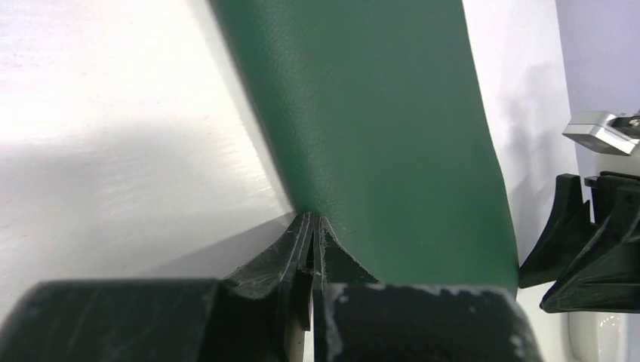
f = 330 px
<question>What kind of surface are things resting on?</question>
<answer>They are on a smooth, whitish surface that reflects some light.</answer>
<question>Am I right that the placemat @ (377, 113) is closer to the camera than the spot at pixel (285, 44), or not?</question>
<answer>no</answer>
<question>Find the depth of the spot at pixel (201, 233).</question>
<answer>12.6 cm</answer>
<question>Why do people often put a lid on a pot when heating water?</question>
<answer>A lid keeps the heat in, so the water boils sooner.</answer>
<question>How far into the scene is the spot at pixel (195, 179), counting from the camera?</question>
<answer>12.6 cm</answer>
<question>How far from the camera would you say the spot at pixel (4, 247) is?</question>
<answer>9.1 cm</answer>
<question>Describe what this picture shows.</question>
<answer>A close view past black gripper fingers shows a flat dark green piece with a rounded corner on a pale, shiny surface, with another black gripper-like device at the right edge.</answer>
